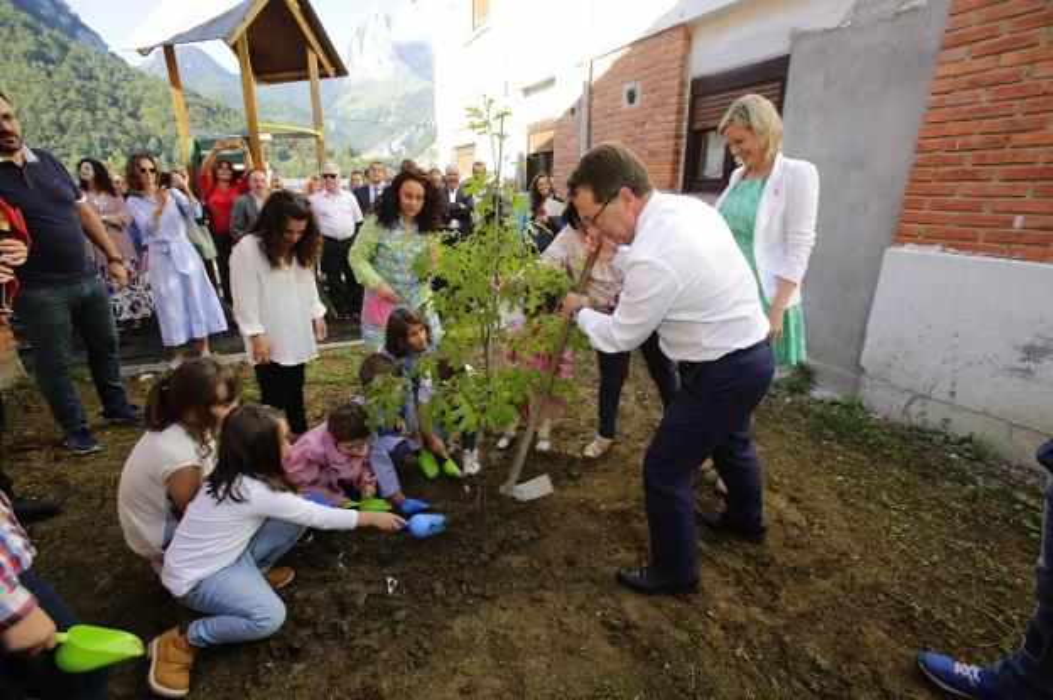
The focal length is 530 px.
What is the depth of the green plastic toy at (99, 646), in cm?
130.2
